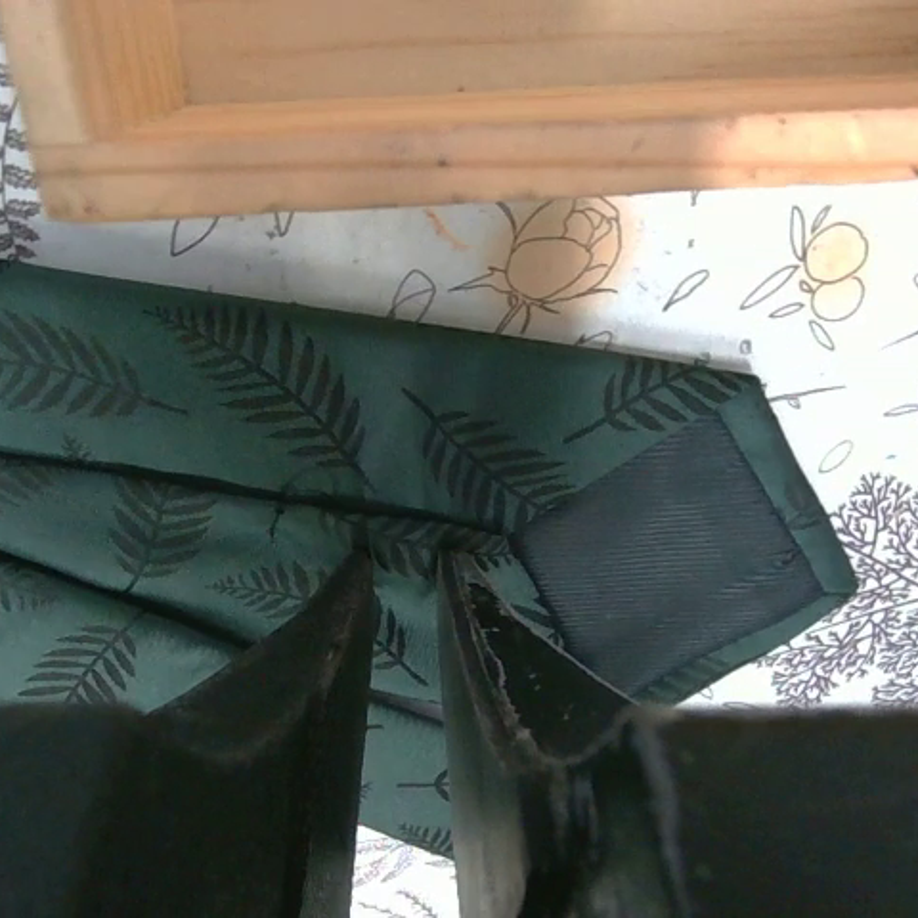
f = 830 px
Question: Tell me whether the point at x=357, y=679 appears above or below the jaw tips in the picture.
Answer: below

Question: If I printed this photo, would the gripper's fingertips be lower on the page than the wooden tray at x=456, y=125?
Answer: yes

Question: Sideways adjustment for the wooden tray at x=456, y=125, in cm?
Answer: right 0.5 cm

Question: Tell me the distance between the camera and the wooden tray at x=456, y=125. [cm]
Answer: 7.5 cm

